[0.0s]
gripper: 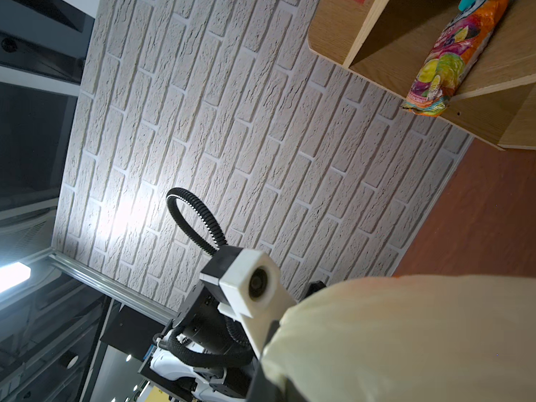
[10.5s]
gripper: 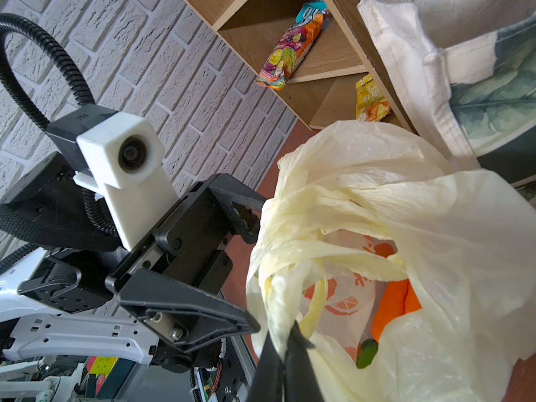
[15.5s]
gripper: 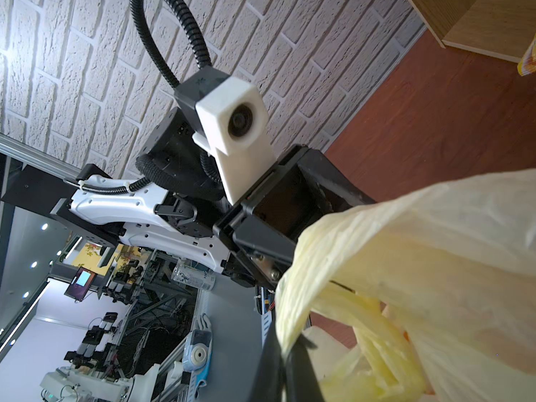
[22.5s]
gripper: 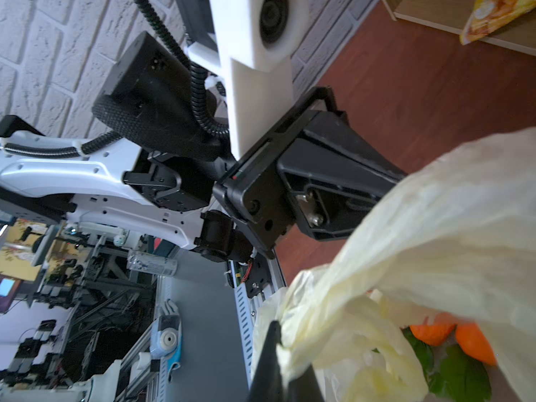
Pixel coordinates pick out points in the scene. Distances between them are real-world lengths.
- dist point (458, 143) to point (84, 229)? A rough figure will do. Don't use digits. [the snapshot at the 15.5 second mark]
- fifty-nine centimetres
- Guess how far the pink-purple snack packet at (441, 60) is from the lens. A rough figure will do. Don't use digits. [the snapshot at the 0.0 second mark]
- thirty centimetres
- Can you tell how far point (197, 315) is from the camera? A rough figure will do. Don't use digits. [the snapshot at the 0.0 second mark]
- twenty-six centimetres
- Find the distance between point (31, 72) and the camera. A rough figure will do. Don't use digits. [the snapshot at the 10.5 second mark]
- fifty-two centimetres
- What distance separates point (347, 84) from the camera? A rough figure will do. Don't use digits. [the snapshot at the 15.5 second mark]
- sixty-three centimetres
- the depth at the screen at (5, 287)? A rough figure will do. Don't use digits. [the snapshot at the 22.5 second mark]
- two hundred fifty centimetres
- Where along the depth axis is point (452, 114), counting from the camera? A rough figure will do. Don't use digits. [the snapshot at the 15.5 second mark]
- thirty-six centimetres
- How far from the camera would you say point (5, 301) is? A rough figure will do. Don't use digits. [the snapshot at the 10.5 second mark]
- twenty-seven centimetres
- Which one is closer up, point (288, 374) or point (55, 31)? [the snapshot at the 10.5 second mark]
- point (288, 374)
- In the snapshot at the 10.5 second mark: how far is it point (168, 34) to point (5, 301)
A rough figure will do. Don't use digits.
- fifty-nine centimetres
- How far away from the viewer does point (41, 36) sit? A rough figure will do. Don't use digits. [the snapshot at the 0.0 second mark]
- one hundred ninety-seven centimetres
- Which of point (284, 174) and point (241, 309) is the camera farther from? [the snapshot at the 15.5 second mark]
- point (241, 309)
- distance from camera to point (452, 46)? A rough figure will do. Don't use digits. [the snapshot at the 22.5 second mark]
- thirty-five centimetres
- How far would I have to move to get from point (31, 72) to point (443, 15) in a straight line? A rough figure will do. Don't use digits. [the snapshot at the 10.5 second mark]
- seventy-two centimetres
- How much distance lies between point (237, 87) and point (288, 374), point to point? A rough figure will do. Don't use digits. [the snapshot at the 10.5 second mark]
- seventy-four centimetres
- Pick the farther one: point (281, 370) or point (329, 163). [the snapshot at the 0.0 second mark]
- point (329, 163)
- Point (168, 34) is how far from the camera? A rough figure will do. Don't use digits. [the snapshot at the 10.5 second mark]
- sixty-one centimetres
